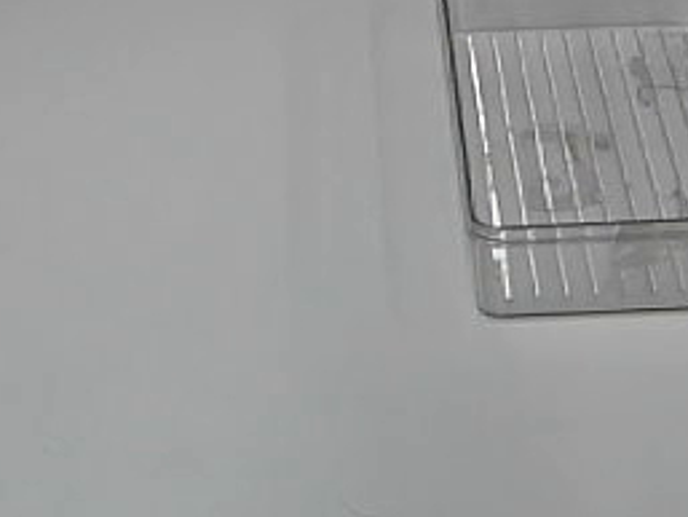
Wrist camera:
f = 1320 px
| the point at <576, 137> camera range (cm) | 54.7 |
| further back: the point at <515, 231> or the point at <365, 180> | point at <365, 180> |
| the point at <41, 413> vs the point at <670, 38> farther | point at <670, 38> |
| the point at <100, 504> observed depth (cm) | 42.6 |
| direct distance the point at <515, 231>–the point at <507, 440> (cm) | 7.1 |
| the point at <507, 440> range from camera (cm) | 43.9 |
